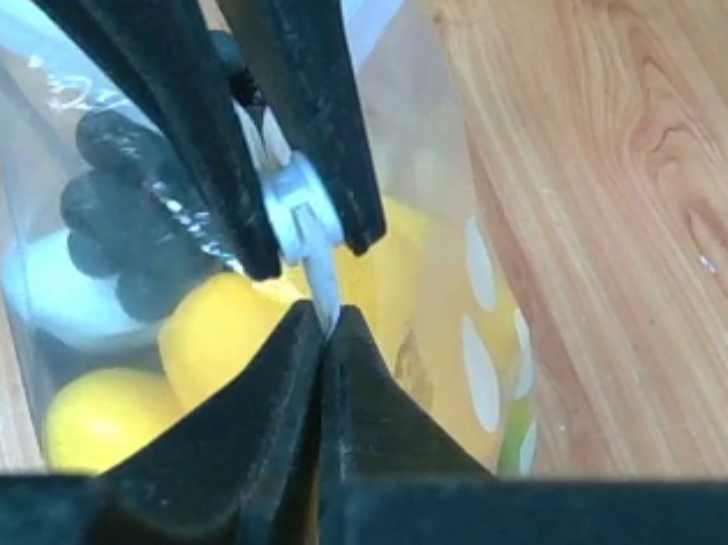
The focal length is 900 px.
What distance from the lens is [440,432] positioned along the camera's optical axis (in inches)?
3.65

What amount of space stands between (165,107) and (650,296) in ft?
1.097

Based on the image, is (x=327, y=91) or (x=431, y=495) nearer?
(x=431, y=495)

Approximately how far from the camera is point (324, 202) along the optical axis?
0.425 feet

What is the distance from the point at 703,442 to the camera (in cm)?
38.4

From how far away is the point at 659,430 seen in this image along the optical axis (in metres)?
0.386

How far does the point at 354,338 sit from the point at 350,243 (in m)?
0.017

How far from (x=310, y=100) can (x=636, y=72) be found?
37.1 centimetres

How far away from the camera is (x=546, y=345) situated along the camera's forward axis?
1.302 feet

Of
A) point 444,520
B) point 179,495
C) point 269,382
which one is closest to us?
point 444,520

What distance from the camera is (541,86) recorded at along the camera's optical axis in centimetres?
44.4

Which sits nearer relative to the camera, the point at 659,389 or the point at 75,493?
the point at 75,493

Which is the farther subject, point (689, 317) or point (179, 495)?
point (689, 317)

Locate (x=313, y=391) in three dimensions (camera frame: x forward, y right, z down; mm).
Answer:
(108, -6, 14)

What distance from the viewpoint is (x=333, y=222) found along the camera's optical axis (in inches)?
5.20

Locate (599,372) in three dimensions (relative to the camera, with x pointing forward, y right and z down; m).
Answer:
(0.393, 0.102, 0.043)

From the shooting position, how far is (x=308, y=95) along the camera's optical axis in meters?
0.117

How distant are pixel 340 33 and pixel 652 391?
12.43 inches

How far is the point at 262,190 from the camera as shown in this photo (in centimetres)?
12.6

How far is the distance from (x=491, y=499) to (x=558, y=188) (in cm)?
40.3

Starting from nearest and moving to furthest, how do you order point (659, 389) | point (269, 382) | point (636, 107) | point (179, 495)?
1. point (179, 495)
2. point (269, 382)
3. point (659, 389)
4. point (636, 107)

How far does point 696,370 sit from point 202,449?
348 mm

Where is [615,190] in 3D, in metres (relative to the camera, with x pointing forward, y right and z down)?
(0.425, 0.120, -0.039)
